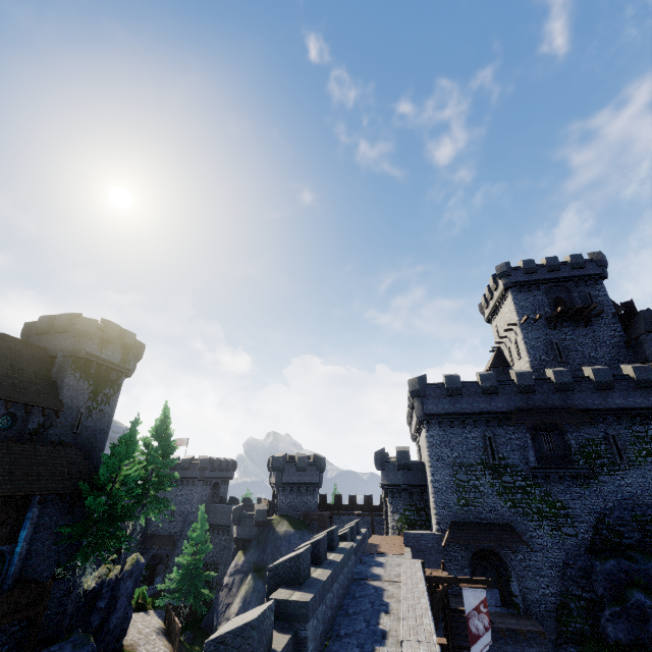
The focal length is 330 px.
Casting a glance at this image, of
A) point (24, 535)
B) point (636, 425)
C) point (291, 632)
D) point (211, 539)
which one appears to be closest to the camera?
point (291, 632)

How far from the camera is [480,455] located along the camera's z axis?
27859 mm

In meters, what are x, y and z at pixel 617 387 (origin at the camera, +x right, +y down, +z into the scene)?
(24.58, 5.19, 27.45)

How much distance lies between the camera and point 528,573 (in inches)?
950

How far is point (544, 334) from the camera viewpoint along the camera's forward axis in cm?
3622

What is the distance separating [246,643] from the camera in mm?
7508

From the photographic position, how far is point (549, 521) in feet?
82.3

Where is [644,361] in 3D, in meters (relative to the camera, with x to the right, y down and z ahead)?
(31.59, 3.49, 32.34)

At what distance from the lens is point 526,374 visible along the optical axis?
28906mm

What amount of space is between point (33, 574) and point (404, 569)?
80.9ft

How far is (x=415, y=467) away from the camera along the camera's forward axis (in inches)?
1280

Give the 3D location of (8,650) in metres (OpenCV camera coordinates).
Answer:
(-19.00, 19.42, 19.52)

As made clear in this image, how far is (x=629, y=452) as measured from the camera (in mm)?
25797

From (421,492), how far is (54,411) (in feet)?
109

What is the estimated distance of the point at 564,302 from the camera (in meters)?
37.4

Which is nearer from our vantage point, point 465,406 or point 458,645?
point 458,645

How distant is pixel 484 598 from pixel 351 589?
659 cm

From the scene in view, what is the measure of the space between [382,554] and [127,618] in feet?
70.1

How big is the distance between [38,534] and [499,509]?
33.8 meters

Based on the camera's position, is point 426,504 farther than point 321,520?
No

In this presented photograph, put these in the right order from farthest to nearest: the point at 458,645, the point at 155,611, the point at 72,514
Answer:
the point at 155,611 → the point at 72,514 → the point at 458,645

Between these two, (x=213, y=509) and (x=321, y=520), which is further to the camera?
(x=213, y=509)

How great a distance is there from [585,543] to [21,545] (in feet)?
128
